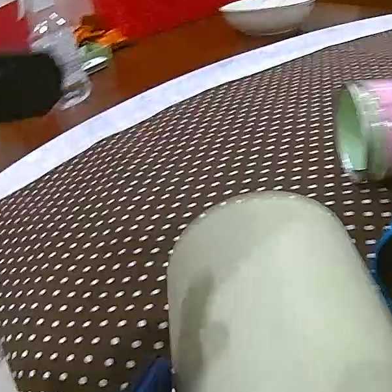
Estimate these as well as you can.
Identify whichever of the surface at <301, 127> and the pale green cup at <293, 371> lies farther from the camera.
surface at <301, 127>
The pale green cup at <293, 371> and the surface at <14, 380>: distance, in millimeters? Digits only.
184
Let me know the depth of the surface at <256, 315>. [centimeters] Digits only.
10
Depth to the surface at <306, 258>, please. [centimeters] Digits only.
11
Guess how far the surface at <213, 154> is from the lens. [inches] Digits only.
13
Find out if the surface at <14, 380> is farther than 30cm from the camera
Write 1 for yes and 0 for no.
0
